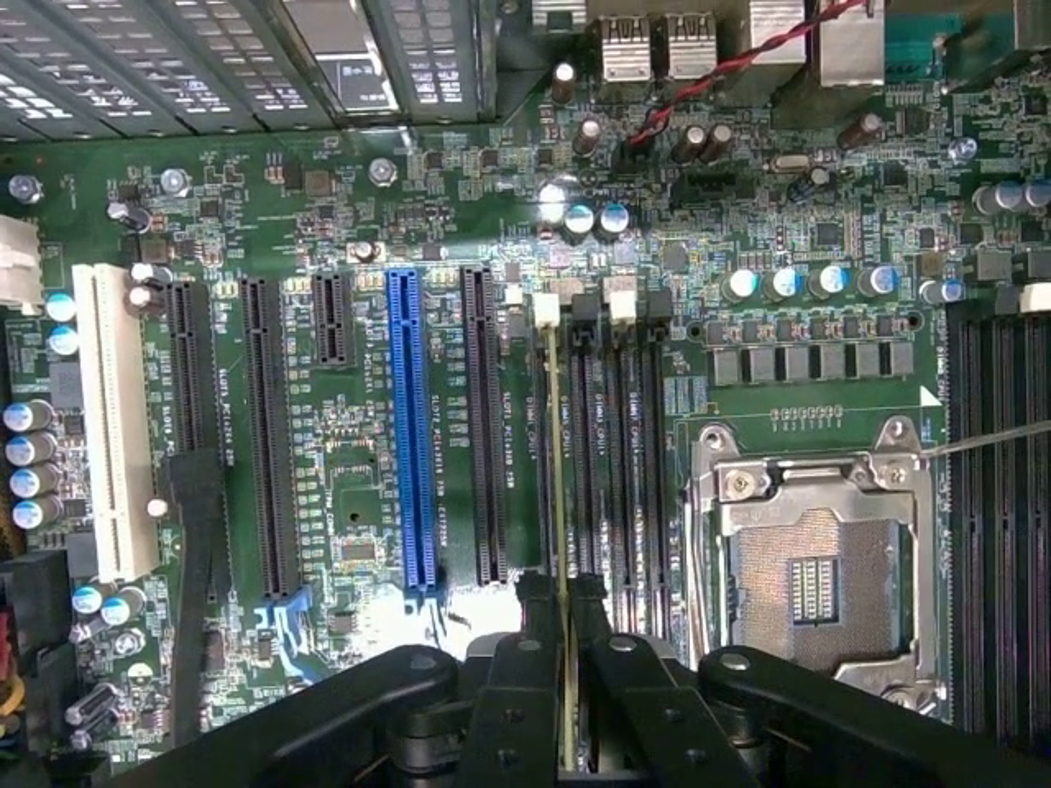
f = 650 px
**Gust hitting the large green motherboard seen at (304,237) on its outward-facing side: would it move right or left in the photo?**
right

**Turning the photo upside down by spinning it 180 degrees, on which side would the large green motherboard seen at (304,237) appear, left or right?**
right

